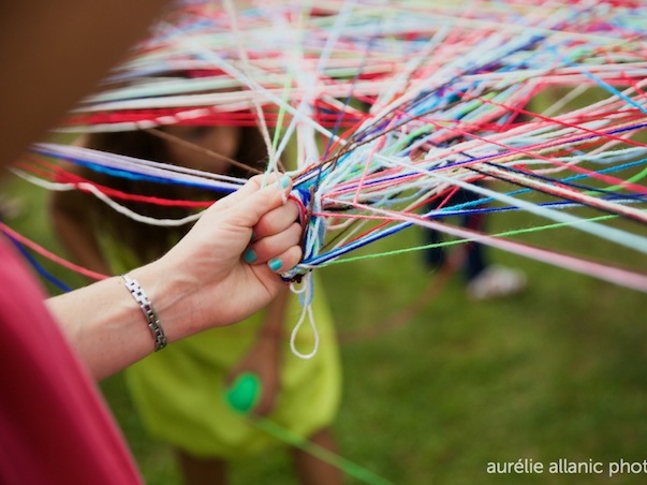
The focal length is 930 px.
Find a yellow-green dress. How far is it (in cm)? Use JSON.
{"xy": [204, 370], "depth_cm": 174.4}
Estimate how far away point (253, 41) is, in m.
1.580
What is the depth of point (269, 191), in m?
1.063
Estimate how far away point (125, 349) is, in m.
1.094
